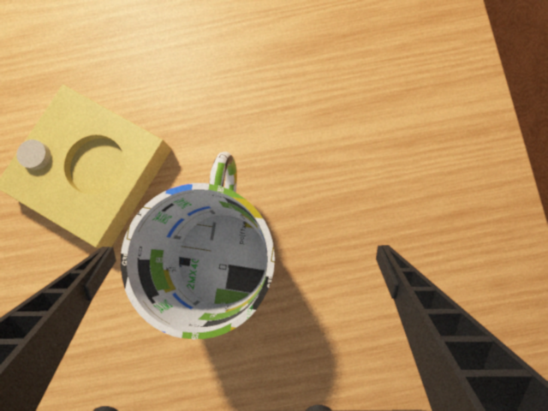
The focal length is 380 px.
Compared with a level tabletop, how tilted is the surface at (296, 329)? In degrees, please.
0
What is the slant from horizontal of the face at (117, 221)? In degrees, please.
89
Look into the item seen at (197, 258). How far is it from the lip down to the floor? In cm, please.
10
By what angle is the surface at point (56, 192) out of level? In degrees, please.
0
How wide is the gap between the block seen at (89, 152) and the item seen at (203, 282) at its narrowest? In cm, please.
5
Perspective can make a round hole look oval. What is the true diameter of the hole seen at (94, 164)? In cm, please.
5
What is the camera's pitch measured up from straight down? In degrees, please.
8
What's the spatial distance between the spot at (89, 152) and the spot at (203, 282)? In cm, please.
15
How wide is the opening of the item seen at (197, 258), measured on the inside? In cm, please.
9
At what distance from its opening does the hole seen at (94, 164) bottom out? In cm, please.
1
